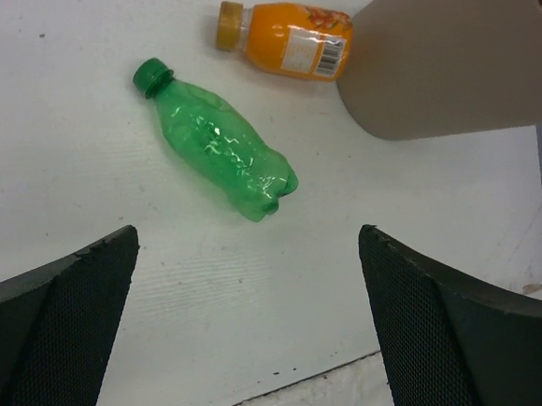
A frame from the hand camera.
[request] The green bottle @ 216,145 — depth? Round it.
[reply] 29 centimetres
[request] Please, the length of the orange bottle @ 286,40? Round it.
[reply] 12 centimetres
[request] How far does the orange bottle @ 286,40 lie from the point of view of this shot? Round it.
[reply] 31 centimetres
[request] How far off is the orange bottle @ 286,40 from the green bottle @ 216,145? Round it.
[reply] 11 centimetres
